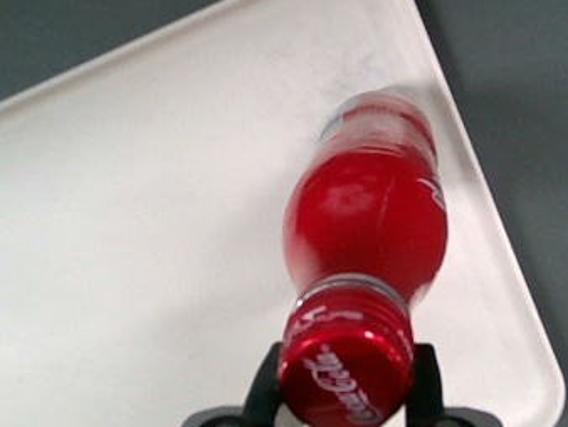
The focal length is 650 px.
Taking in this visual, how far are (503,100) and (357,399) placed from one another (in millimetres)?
199

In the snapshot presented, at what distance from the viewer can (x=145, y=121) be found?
0.33 metres

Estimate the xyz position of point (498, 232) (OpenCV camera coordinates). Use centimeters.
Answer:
(10.4, 1.0, 30.6)

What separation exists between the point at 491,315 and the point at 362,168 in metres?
0.17

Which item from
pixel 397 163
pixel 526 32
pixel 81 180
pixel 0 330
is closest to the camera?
pixel 397 163

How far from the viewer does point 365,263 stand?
0.552 ft

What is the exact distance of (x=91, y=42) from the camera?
323 mm

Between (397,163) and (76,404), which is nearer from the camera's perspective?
(397,163)

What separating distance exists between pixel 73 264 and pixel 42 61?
10.6cm

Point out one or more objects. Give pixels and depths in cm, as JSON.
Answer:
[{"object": "bottle", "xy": [365, 217], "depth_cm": 17.6}, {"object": "tray", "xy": [93, 242], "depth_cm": 35.5}]

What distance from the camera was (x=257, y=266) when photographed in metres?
0.34

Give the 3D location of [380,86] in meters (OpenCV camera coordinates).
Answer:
(0.045, -0.060, 0.298)

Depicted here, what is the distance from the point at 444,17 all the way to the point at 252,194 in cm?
12.6

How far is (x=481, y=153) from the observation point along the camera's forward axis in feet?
0.98

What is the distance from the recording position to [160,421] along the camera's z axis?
1.247ft

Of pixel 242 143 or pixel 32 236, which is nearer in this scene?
pixel 242 143

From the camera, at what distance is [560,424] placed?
0.33 metres

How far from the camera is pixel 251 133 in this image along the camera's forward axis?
12.56 inches
